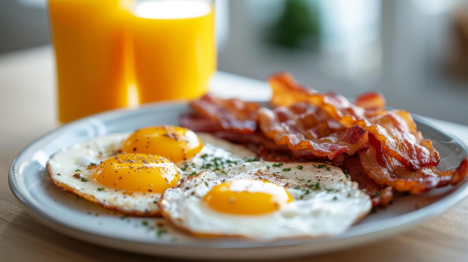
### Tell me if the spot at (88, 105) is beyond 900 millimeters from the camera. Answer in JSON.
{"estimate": false}

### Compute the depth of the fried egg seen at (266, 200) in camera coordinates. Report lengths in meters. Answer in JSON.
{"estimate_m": 0.336}

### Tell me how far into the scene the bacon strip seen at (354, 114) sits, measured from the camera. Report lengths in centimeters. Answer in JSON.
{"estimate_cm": 41.8}

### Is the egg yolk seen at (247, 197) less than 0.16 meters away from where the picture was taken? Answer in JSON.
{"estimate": false}

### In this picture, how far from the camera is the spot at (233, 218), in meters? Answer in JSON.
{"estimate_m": 0.330}

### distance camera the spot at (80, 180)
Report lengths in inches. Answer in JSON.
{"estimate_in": 14.9}

